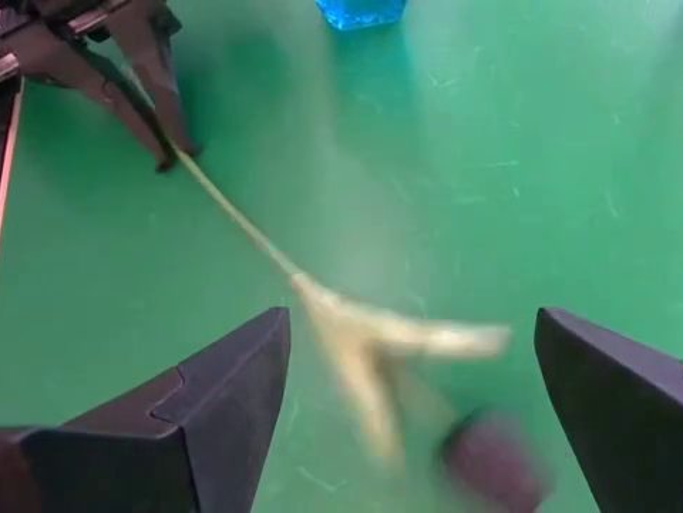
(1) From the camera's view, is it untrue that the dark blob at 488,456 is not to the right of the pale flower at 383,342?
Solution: Yes.
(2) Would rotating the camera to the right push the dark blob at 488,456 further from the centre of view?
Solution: No.
